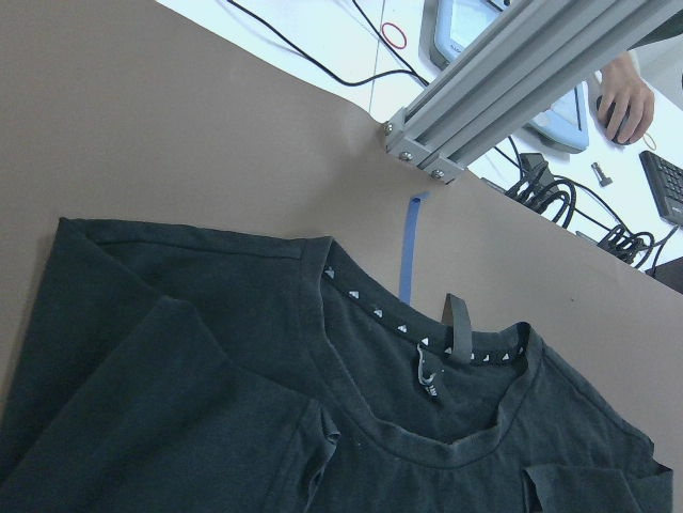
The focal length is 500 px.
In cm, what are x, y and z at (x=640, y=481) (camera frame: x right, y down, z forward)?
(23.1, 17.2, 38.2)

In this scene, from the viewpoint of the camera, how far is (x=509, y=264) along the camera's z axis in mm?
419

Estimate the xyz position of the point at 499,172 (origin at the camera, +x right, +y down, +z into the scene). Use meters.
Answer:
(0.210, -0.115, 0.661)

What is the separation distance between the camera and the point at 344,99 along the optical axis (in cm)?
38.5

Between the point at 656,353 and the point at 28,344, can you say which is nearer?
the point at 28,344

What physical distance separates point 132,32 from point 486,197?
11.80 inches

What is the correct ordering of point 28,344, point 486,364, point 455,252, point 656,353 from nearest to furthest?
point 28,344 < point 486,364 < point 455,252 < point 656,353

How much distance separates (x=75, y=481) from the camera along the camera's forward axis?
0.198 m

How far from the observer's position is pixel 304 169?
341 mm

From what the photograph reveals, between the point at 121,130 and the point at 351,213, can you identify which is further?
the point at 351,213

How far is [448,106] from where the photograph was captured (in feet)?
1.122

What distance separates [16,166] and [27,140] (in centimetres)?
1.6

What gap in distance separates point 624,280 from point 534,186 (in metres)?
0.141

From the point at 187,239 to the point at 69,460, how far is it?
0.119 m

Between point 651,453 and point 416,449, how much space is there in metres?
0.244

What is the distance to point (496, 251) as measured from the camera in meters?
0.417

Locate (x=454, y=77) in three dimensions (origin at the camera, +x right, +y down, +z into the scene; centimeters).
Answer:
(7.5, -12.1, 33.2)

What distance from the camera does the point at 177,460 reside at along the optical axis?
0.749 ft

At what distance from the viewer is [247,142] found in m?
0.324

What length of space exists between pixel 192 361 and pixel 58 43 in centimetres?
19.7

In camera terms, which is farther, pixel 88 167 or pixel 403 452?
pixel 403 452

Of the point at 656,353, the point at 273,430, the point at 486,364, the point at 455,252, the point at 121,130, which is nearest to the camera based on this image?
the point at 273,430

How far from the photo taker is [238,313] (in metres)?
0.273
